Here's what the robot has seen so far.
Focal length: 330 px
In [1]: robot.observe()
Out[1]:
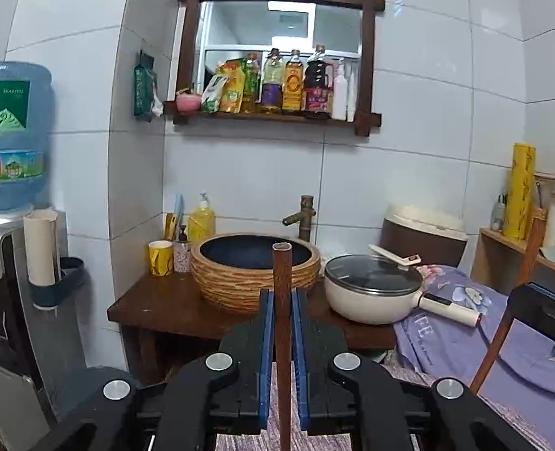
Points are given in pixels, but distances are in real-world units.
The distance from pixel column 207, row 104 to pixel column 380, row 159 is 64.2 cm.
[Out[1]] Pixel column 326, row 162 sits 117.0 cm from the camera.
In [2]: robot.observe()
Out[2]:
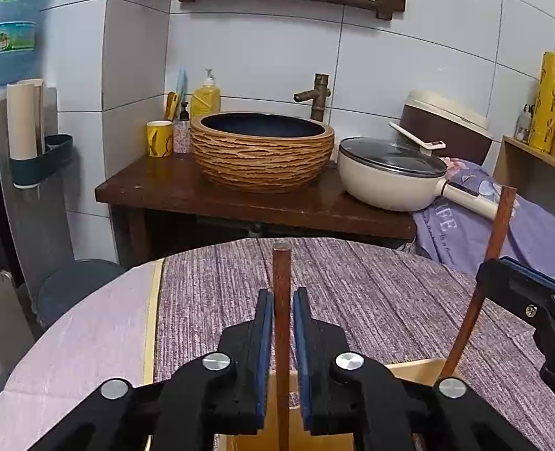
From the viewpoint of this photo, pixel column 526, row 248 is 60.8 cm away.
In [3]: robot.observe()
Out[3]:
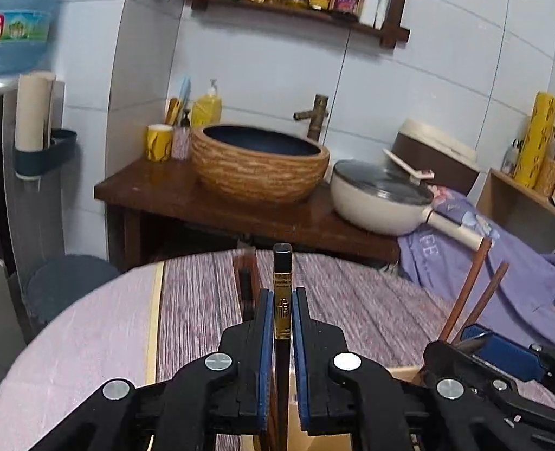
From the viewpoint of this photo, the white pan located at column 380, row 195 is 74.6 cm away.
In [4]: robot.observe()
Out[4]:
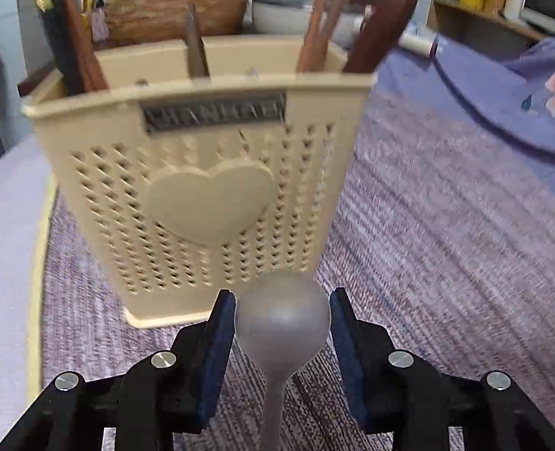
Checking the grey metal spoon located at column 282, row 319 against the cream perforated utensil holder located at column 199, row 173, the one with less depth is the grey metal spoon.
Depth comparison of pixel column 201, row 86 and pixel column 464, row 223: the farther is pixel column 464, row 223.
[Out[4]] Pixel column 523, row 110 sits 55.9 cm from the camera.
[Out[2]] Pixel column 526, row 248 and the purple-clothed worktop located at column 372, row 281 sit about 43.3 cm from each other.
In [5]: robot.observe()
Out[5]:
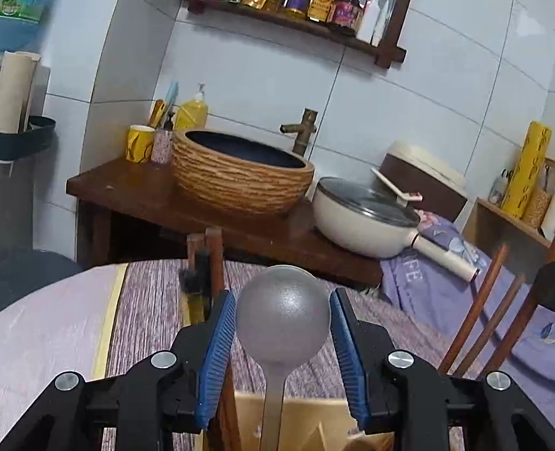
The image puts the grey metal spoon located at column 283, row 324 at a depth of 10.8 cm.
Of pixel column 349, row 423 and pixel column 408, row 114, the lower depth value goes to pixel column 349, row 423.
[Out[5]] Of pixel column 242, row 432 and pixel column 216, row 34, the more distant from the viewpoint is pixel column 216, row 34.
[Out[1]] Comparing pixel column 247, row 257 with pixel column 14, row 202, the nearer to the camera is pixel column 14, row 202.
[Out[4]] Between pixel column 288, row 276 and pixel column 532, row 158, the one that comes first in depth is pixel column 288, row 276.
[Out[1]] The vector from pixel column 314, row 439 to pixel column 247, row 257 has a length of 69.8 cm.
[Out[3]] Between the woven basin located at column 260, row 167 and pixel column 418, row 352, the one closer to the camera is pixel column 418, row 352.
